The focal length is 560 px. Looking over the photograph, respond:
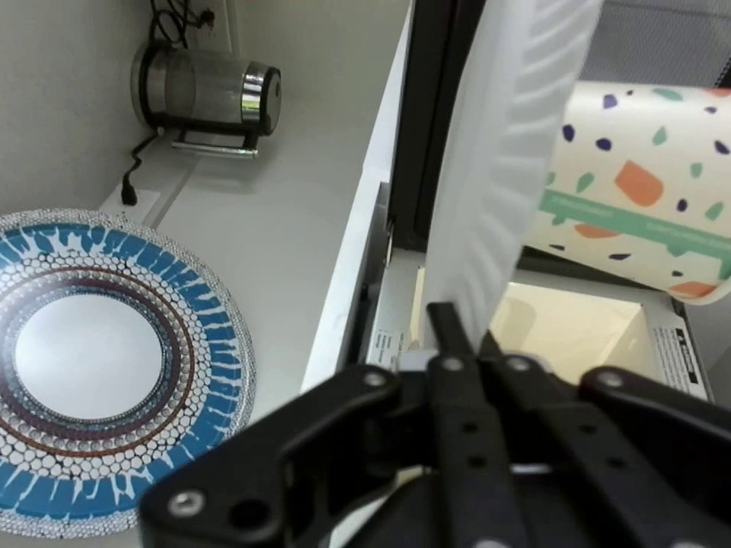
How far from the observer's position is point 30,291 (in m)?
0.689

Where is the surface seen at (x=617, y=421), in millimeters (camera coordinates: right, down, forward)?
(52, 30, 116)

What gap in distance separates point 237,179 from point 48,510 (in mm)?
687

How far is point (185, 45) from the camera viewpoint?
1132 mm

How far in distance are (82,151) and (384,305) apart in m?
0.678

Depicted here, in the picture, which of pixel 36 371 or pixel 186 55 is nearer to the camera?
pixel 36 371

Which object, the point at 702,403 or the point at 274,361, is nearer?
the point at 702,403

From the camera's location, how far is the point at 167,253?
82.7 cm

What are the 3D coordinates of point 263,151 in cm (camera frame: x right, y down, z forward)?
(-21.5, -25.6, 116.1)

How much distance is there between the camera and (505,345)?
56.8cm

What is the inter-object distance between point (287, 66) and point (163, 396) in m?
0.810

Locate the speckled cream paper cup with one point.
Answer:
(670,160)

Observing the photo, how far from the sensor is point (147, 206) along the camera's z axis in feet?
3.270

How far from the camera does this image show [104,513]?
0.605 meters

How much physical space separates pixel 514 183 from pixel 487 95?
0.026 m

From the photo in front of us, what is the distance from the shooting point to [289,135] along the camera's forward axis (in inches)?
47.29

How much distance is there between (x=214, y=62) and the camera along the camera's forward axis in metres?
1.026

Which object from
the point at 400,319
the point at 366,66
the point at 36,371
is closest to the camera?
the point at 400,319
